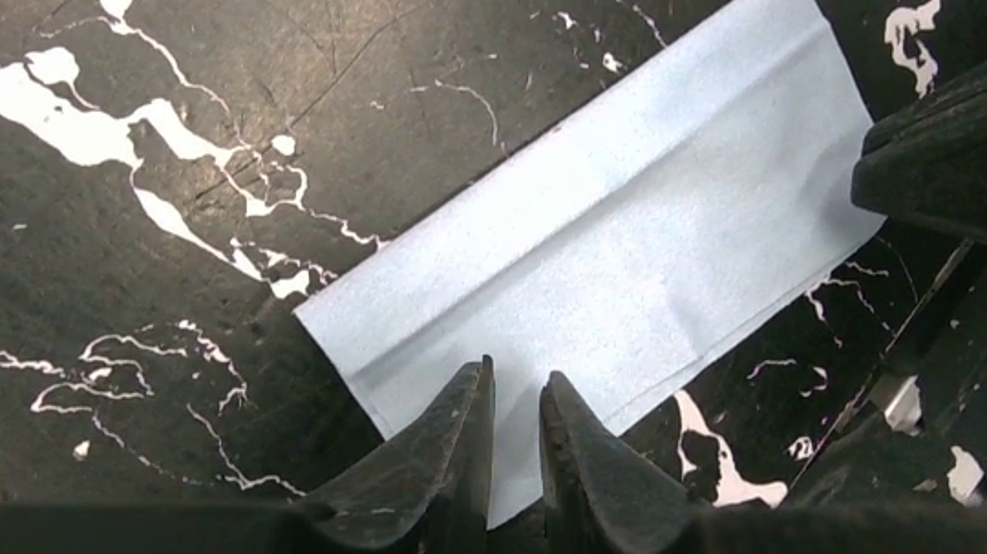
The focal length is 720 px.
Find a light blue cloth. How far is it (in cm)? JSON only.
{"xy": [618, 253], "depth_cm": 16.3}
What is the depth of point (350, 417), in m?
0.152
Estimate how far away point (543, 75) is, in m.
0.157
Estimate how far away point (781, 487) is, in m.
0.180
